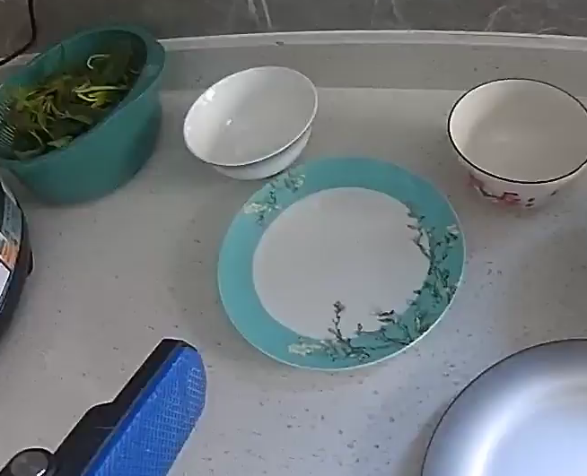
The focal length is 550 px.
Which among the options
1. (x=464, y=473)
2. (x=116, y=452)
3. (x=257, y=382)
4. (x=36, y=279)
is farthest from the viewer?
(x=36, y=279)

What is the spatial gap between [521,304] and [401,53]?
0.257m

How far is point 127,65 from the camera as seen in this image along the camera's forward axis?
0.520 m

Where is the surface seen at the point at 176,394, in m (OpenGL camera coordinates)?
(-0.023, -0.030, -0.103)

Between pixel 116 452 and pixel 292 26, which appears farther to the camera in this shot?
pixel 292 26

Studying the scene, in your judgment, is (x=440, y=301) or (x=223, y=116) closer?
(x=440, y=301)

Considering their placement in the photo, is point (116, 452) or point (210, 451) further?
point (210, 451)

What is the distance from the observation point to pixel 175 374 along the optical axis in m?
0.104

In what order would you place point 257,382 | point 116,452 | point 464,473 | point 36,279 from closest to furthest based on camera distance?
point 116,452 → point 464,473 → point 257,382 → point 36,279

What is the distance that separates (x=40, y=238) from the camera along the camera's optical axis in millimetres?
518

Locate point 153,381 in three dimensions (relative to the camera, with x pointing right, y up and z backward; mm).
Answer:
(-26, -26, -98)

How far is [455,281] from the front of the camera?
37.9cm

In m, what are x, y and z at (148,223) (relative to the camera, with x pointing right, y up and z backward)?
(-0.132, 0.011, -0.495)

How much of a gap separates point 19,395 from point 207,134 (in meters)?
0.280

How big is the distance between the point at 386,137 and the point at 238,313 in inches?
8.12

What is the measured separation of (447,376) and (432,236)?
0.361 ft

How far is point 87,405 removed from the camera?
1.327 feet

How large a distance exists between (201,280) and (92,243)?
126mm

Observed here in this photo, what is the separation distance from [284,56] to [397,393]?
335 millimetres

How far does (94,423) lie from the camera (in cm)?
8.7

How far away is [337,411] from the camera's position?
36.2 centimetres

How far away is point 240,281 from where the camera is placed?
42.6 cm

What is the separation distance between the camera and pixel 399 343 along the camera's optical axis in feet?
1.197
